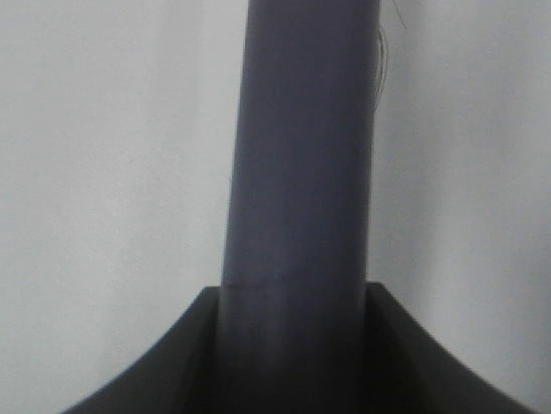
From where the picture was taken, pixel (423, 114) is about 10.0 inches away.
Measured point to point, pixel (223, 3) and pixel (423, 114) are 4.5 inches apart.
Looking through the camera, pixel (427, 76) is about 10.0 inches away.
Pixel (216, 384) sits 3.9 inches from the camera.
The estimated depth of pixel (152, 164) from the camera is 10.1 inches.
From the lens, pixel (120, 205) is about 10.2 inches away.
